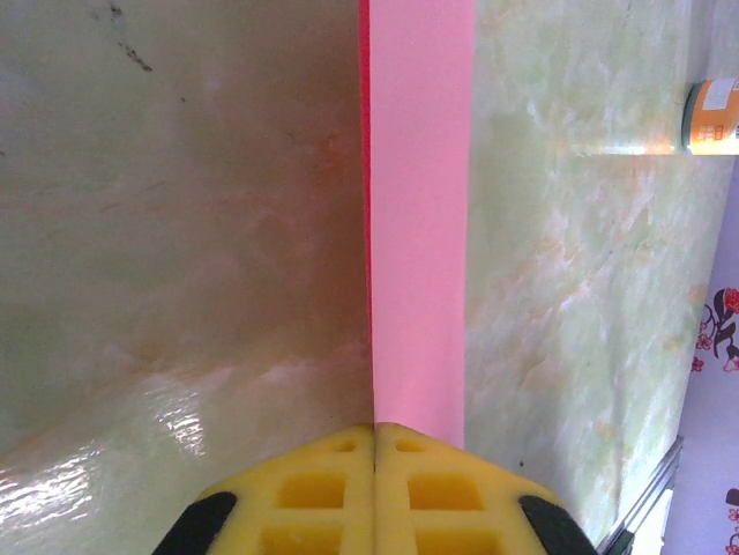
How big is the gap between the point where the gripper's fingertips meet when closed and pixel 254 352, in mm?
38

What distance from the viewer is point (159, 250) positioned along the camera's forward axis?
0.095m

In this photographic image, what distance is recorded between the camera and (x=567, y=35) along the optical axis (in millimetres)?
194

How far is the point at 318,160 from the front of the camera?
11.8 centimetres

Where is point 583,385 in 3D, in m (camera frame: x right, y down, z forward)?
(0.138, 0.070, 0.290)

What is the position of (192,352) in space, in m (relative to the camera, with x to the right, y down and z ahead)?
(-0.041, 0.017, 0.104)

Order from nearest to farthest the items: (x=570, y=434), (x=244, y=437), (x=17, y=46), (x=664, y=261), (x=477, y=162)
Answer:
(x=17, y=46)
(x=244, y=437)
(x=477, y=162)
(x=570, y=434)
(x=664, y=261)

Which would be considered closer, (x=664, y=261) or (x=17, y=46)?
(x=17, y=46)

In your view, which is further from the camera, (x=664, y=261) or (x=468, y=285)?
(x=664, y=261)

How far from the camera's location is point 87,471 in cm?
9.3

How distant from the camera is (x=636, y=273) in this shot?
0.325 metres

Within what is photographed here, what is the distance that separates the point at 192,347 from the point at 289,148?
53 millimetres

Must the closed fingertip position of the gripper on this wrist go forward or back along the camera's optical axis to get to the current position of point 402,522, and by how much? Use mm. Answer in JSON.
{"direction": "back", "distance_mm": 37}

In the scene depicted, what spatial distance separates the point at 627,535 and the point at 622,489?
2.83 inches

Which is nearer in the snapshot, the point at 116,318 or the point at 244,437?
the point at 116,318

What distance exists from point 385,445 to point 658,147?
0.321 m

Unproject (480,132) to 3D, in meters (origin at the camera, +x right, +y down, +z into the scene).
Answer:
(0.040, -0.052, 0.164)

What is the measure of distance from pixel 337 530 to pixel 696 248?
0.509m

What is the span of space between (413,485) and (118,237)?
72mm

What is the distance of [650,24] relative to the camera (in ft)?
0.837

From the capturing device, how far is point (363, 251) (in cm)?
13.5

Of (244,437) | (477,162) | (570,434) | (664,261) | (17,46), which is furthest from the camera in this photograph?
(664,261)

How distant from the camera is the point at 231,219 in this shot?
0.105m

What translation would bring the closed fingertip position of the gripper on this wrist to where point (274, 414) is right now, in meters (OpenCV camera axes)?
(-0.027, 0.008, 0.029)

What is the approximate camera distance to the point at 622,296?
312 millimetres

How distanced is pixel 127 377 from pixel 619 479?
44.5cm

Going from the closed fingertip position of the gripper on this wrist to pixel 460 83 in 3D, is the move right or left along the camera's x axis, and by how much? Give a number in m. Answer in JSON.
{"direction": "right", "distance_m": 0.029}
